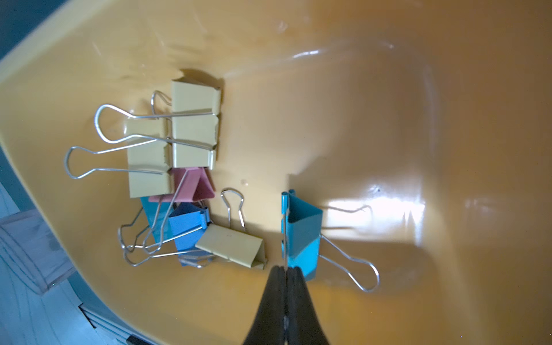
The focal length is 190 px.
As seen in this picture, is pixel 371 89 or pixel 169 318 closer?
pixel 371 89

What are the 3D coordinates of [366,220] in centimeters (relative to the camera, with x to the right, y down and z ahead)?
(4.9, 2.8, 11.2)

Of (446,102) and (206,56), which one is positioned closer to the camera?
(446,102)

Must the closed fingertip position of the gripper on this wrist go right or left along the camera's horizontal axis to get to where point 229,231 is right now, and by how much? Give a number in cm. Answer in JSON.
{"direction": "left", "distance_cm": 4.1}

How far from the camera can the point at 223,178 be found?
0.476 ft

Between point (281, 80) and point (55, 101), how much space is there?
0.140 metres

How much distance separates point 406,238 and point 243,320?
4.31 inches

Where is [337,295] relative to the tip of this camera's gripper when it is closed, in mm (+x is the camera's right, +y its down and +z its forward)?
(35, 25, 28)

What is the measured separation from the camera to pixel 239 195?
143mm

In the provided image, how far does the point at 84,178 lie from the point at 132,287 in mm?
85

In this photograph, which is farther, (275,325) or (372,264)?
(372,264)

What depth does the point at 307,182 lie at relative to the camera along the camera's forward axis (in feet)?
0.388

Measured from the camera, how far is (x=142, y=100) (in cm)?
14.5

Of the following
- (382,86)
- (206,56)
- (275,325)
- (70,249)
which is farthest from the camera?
(70,249)

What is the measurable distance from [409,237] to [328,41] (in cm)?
10.2

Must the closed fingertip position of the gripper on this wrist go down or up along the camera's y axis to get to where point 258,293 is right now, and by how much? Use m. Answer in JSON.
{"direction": "down", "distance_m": 0.032}

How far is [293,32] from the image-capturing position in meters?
0.092

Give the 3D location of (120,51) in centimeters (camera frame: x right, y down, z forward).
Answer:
(-7.8, -5.3, 9.3)

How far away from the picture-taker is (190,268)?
6.49 inches

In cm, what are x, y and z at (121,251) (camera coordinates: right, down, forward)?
(-12.7, 6.2, 15.4)

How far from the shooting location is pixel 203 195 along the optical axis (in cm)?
14.6

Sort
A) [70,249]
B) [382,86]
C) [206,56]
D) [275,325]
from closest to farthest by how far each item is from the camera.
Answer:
[275,325] < [382,86] < [206,56] < [70,249]

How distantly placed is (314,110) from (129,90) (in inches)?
5.18

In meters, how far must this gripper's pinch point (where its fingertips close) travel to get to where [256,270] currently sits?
0.065

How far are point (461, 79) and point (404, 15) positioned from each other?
0.104ft

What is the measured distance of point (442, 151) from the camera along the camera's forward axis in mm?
85

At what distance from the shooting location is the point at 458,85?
0.075 m
